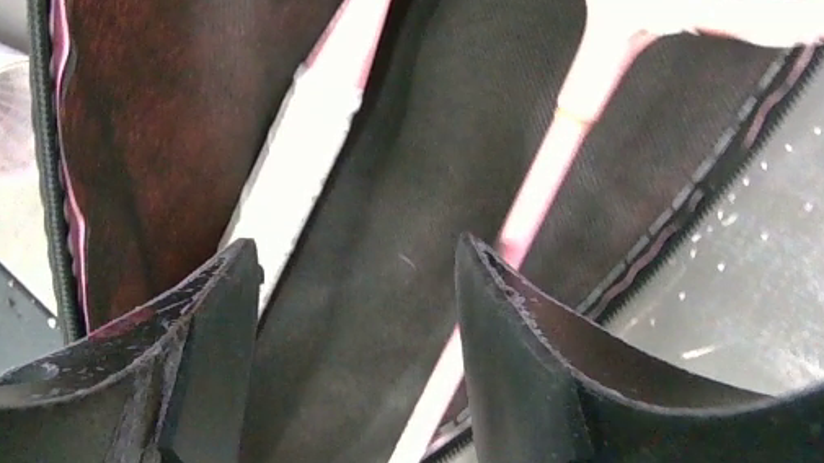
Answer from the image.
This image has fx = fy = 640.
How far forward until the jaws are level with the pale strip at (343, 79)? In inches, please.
3.0 inches or so.
